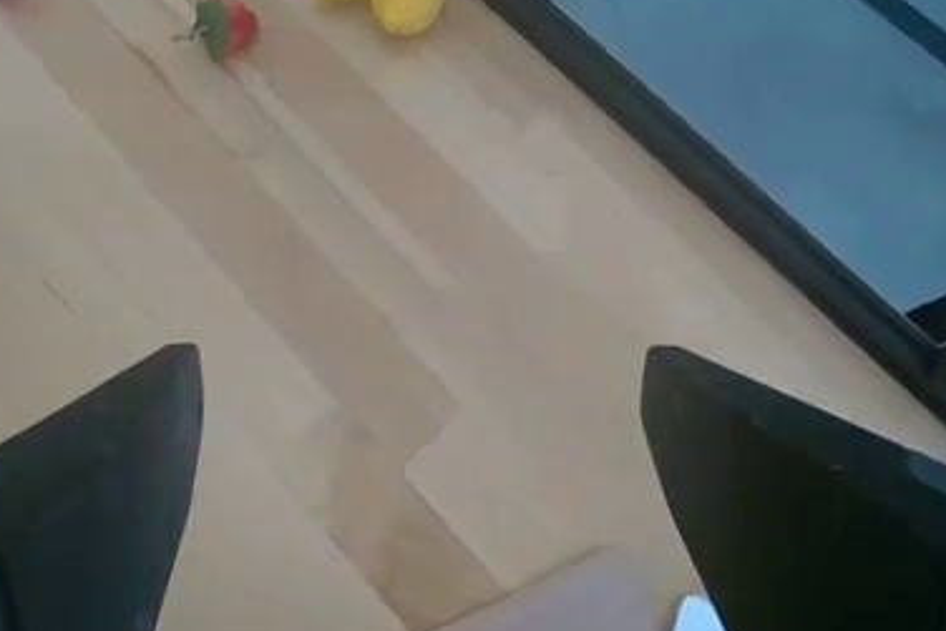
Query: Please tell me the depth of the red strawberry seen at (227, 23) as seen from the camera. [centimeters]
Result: About 47.9 cm
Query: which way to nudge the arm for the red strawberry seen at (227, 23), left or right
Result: Left
